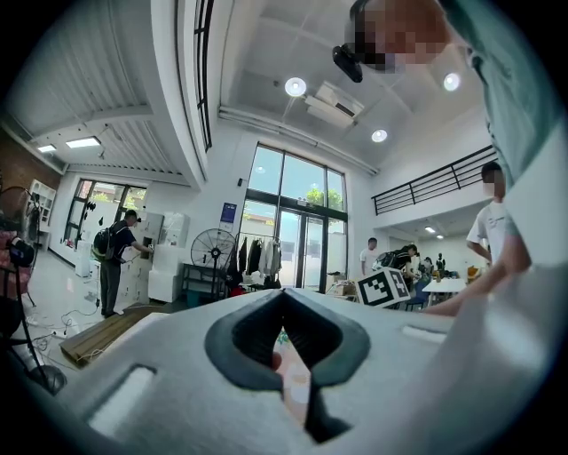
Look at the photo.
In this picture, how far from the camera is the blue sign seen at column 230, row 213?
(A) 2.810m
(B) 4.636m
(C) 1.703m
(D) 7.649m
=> A
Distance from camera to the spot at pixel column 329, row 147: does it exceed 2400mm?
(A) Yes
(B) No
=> A
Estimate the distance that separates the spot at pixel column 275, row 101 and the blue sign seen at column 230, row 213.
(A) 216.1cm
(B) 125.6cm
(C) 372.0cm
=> C
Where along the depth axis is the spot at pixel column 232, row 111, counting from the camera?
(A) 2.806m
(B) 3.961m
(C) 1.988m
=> A
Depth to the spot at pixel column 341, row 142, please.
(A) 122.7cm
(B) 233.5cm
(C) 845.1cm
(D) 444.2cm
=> D
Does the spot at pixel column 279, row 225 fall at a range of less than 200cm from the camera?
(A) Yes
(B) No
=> B
